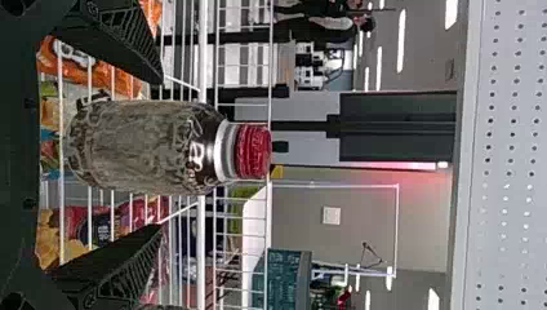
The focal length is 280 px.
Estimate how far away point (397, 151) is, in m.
1.311
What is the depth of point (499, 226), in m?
0.344
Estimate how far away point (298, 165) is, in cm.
211.6
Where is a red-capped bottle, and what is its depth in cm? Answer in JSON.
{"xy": [160, 147], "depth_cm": 15.9}
